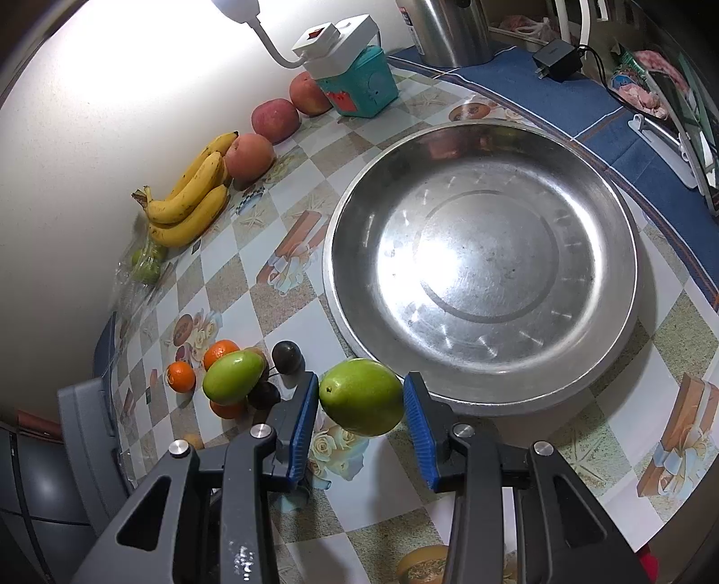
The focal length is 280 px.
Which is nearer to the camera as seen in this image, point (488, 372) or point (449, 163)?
point (488, 372)

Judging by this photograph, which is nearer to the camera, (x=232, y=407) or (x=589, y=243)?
(x=589, y=243)

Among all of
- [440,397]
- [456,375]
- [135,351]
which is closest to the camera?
[440,397]

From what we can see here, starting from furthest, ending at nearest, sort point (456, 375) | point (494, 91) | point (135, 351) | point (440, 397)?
point (135, 351) → point (494, 91) → point (456, 375) → point (440, 397)

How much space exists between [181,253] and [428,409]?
1.504 feet

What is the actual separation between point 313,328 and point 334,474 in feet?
0.390

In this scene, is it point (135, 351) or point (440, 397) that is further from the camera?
point (135, 351)

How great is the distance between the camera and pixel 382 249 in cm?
22.0

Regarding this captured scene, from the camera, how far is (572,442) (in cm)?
11.9

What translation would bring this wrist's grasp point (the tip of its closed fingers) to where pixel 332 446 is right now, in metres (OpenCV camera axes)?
(-0.020, 0.066, 0.057)

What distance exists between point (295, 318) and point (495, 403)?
173 millimetres

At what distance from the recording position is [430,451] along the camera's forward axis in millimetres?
70

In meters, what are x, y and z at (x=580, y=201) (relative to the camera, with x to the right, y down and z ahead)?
(0.175, -0.085, 0.152)

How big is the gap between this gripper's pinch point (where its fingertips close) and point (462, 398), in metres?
0.056

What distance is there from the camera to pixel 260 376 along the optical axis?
0.656 feet

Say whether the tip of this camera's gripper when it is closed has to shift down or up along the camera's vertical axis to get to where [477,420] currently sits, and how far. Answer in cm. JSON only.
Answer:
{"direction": "down", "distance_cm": 3.4}

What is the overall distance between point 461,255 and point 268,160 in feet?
0.977

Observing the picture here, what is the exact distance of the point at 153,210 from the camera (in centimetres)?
33.5

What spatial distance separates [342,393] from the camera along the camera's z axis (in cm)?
10.6

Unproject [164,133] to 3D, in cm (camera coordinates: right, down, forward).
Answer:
(-34.1, -30.9, 31.9)

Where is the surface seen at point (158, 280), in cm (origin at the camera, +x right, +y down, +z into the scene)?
(-36.2, -5.1, 40.2)

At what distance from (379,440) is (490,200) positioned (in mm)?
203

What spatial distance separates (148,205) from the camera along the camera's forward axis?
339 mm

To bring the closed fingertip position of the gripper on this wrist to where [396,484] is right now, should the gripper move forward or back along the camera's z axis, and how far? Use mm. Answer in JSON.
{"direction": "forward", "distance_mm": 29}

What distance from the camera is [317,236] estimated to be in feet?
0.842

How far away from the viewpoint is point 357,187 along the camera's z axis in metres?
0.213

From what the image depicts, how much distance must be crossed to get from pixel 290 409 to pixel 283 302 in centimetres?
17.2
